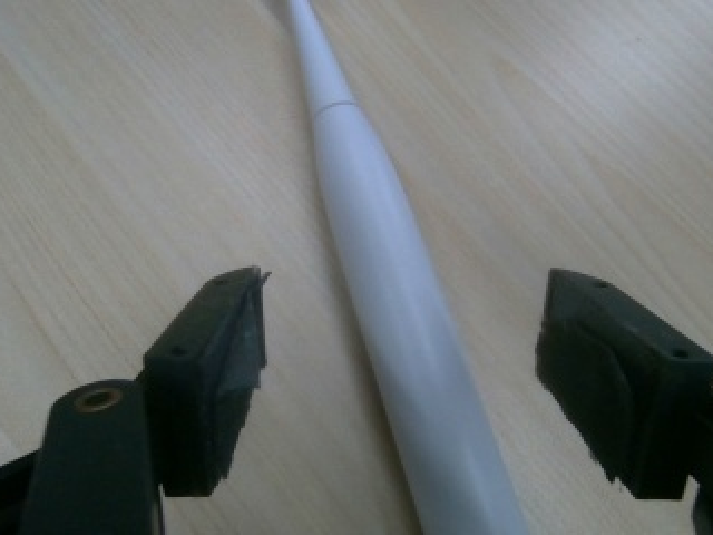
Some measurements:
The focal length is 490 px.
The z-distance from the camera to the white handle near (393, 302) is 13.6 centimeters.
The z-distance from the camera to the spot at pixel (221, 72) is 17.1 centimeters.
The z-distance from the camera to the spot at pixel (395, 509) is 13.6 centimeters.
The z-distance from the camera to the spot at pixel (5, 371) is 13.1 centimeters.
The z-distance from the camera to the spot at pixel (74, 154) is 15.3 centimeters.
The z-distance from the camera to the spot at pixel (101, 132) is 15.7 centimeters.
